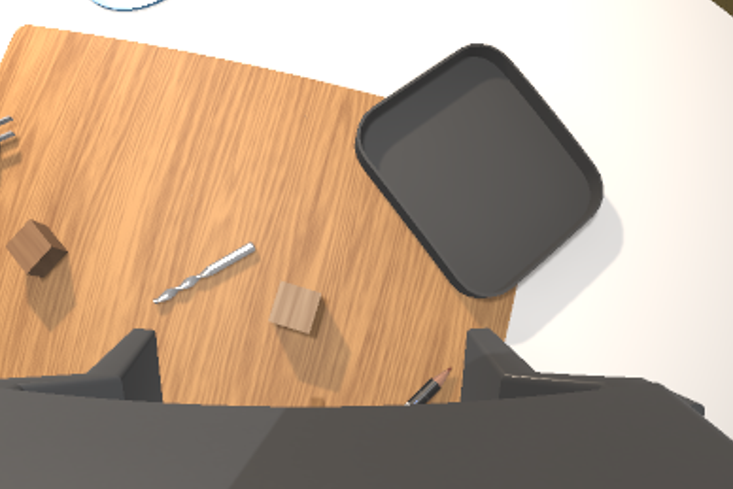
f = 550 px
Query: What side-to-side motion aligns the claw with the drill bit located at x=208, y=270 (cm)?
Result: Just about 6.4 centimetres to the left.
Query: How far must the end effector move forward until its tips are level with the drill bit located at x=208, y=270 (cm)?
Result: Approximately 21.4 centimetres.
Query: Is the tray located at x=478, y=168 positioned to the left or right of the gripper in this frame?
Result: Looks like right.
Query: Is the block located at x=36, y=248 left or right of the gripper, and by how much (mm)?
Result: From here, 176 millimetres to the left.
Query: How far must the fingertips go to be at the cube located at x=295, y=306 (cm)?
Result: 19.4 centimetres in a straight line.
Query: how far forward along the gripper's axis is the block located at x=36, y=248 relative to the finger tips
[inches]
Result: About 7.9 inches along the axis.
